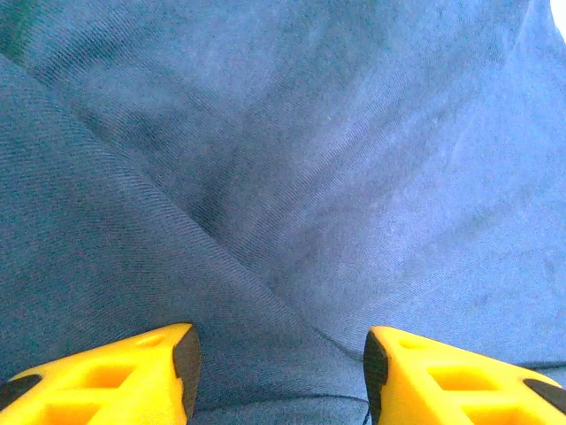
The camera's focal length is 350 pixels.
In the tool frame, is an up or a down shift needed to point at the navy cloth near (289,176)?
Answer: up
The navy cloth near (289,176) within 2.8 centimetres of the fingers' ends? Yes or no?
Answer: no
